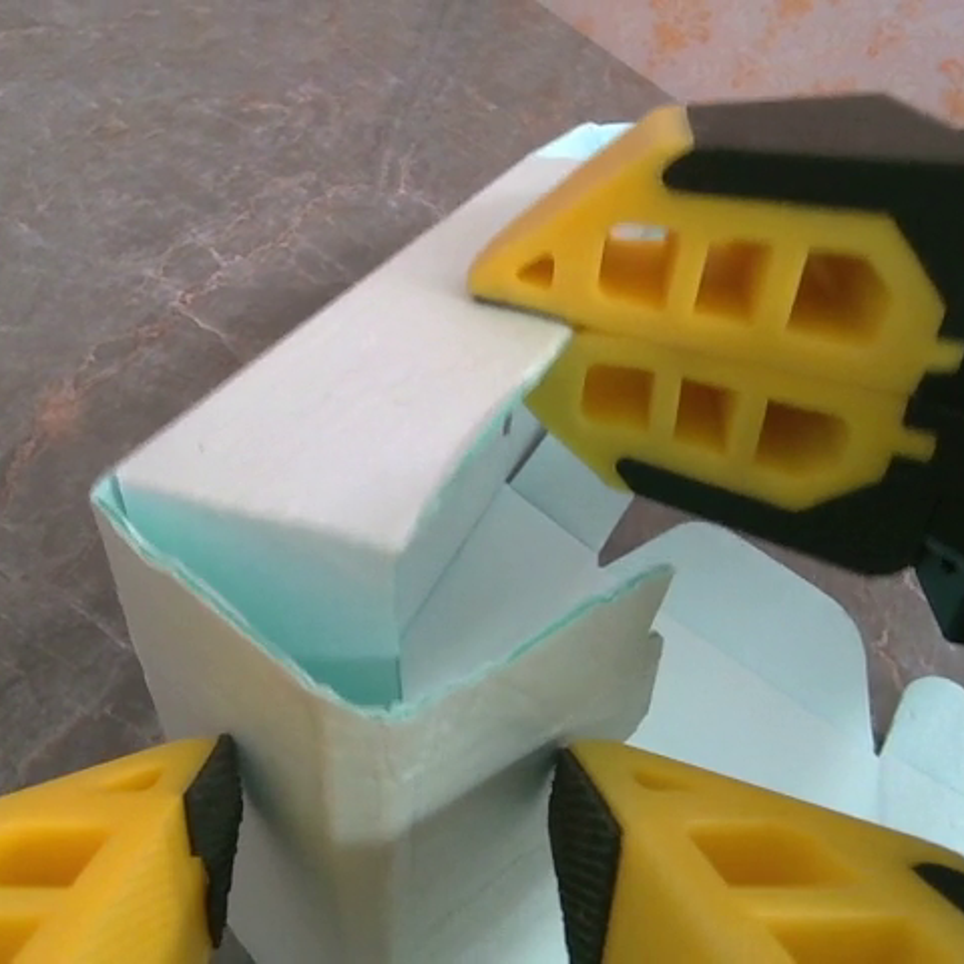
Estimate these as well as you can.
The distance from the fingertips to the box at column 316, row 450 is 0.04 m.
